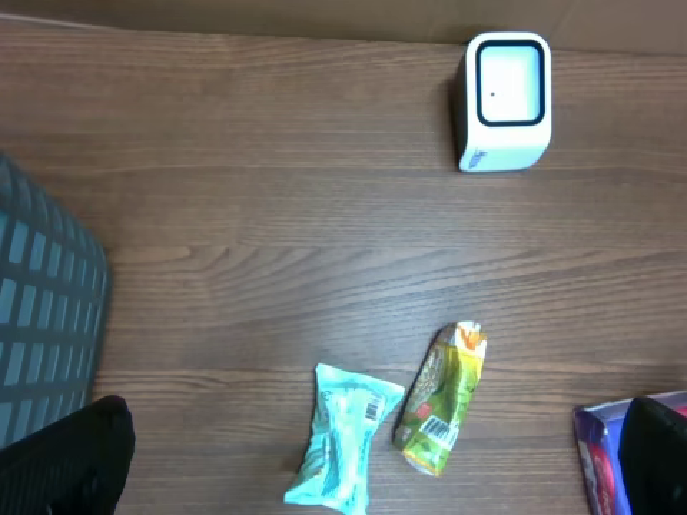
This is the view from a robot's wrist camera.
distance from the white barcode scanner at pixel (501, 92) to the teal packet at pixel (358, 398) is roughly 332 millimeters
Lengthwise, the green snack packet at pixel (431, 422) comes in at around 139 millimeters.
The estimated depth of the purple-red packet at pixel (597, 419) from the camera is 434 millimeters.
